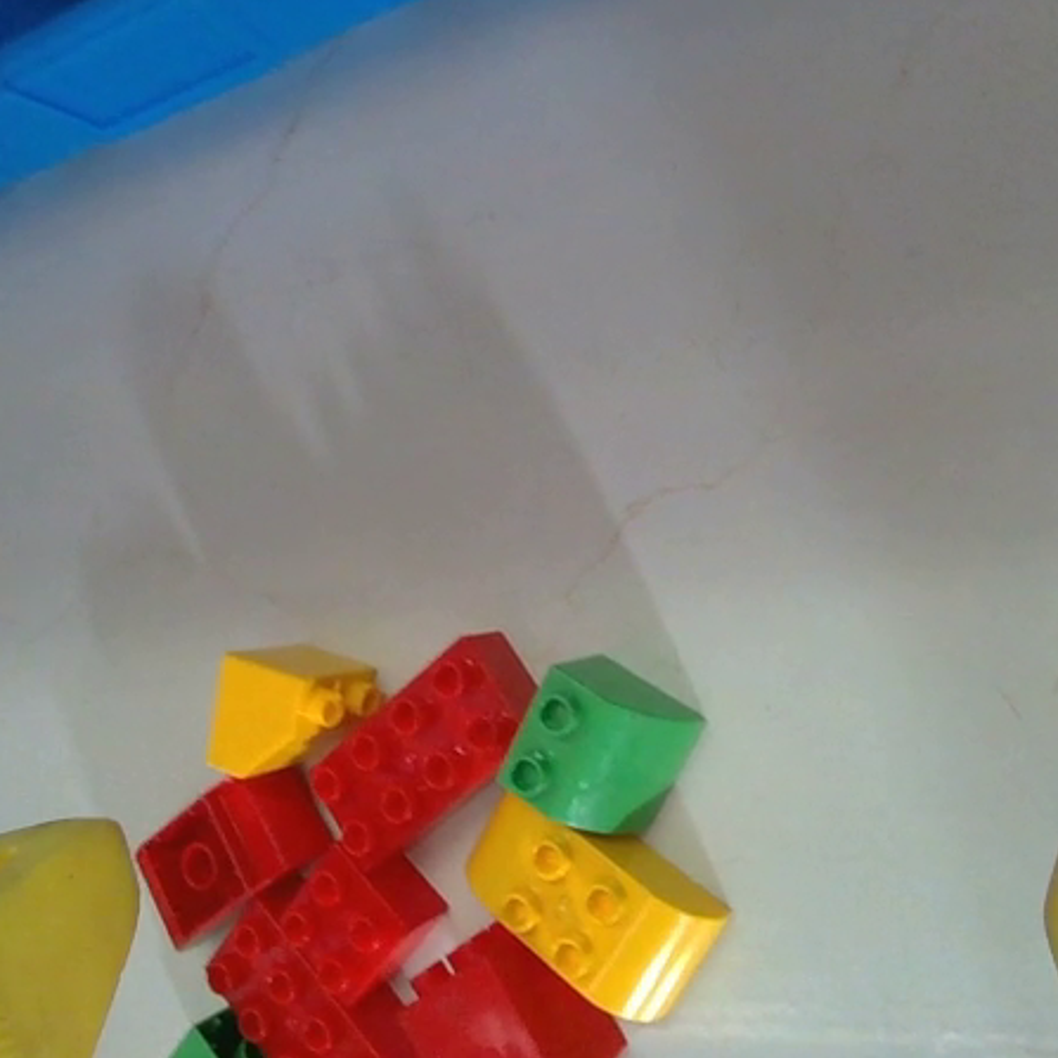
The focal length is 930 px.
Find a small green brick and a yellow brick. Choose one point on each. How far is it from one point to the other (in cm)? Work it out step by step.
Small green brick: at (602, 744), depth ≈ 20.8 cm
Yellow brick: at (623, 926), depth ≈ 21.1 cm
Difference across the image ≈ 4.3 cm
Depth difference = 21.1 - 20.8 = 0.3 cm
Straight-line distance = sqrt(difference across the image^2 + depth difference^2) = sqrt(4.3^2 + 0.3^2) = 4.3 cm
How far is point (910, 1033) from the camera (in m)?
0.202
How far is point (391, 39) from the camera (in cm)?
26.9
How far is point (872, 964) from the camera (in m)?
0.206
